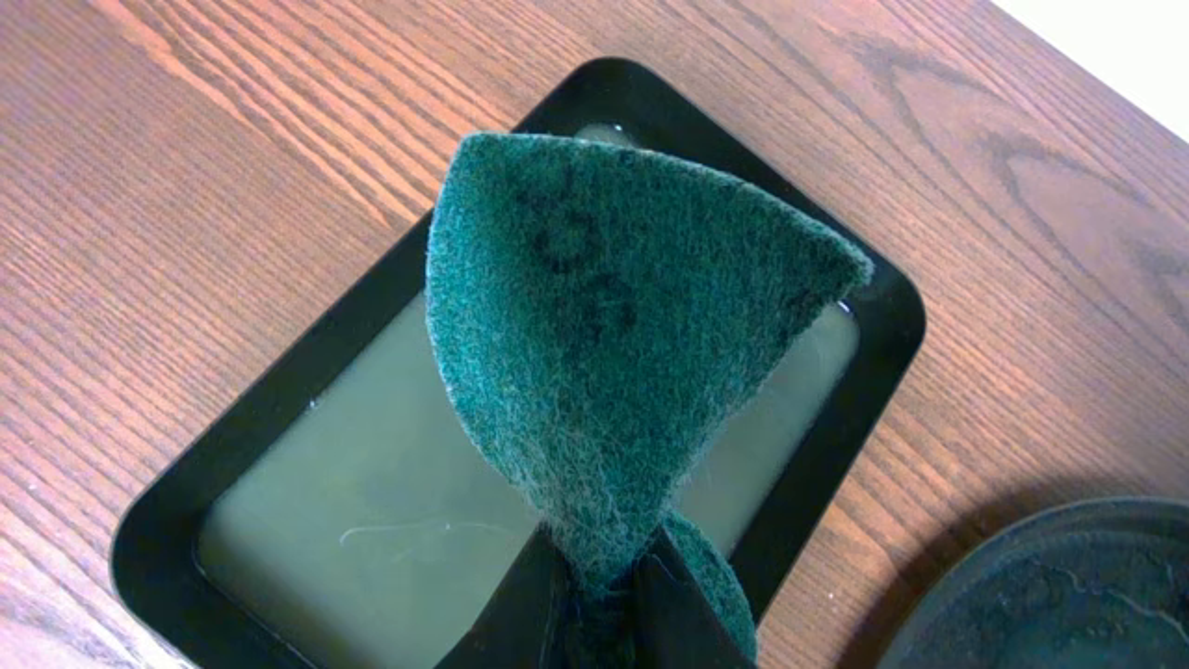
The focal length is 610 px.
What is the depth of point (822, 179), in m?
0.313
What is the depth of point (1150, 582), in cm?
28.3
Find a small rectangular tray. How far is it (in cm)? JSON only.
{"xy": [614, 93], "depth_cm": 27.6}
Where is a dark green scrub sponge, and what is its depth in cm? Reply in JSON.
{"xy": [628, 277], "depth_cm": 7.9}
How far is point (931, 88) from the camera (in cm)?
34.5
